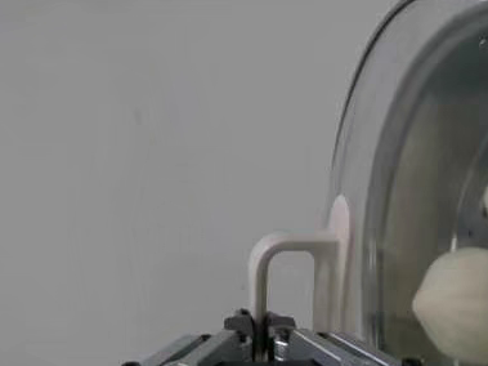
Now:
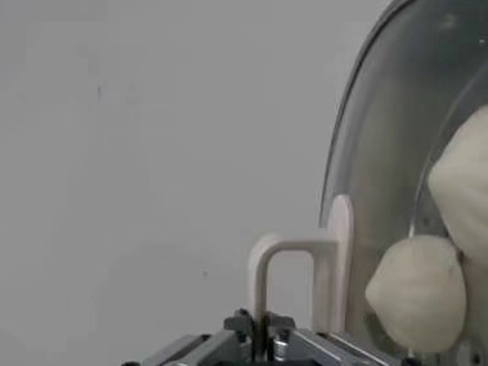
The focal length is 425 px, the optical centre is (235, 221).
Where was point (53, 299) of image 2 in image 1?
[94, 312]
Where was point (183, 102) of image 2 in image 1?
[218, 118]
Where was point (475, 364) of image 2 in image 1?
out of view
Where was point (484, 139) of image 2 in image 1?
out of view
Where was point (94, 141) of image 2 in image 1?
[132, 157]
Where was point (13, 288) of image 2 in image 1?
[56, 301]
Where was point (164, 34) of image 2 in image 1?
[198, 52]
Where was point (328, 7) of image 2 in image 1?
[359, 20]
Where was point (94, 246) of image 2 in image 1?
[133, 260]
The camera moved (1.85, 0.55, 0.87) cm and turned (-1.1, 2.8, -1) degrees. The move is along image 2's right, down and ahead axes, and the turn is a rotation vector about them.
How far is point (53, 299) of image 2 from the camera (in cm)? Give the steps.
In image 1: (94, 312)
Lens distortion: small
With the camera's turn undone = (94, 312) rotated by (1.1, -2.8, 1) degrees = (70, 302)
Disparity in x = 70 - 53 = 17 px
Pixels from centre = 70 - 235 = -165 px
Depth = (focal length · move right - pixels from centre · move ahead) / disparity = (425 · 1.85 - (-165) · 0.87) / 17 = (786.25 - (-143.55)) / 17 = 929.8 / 17 = 54.7 cm
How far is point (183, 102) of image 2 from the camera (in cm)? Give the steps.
In image 1: (218, 118)
Lens distortion: small
With the camera's turn undone = (218, 118) rotated by (1.1, -2.8, 1) degrees = (199, 109)
Disparity in x = 199 - 183 = 16 px
Pixels from centre = 199 - 235 = -36 px
Depth = (focal length · move right - pixels from centre · move ahead) / disparity = (425 · 1.85 - (-36) · 0.87) / 16 = (786.25 - (-31.32)) / 16 = 817.57 / 16 = 51.1 cm
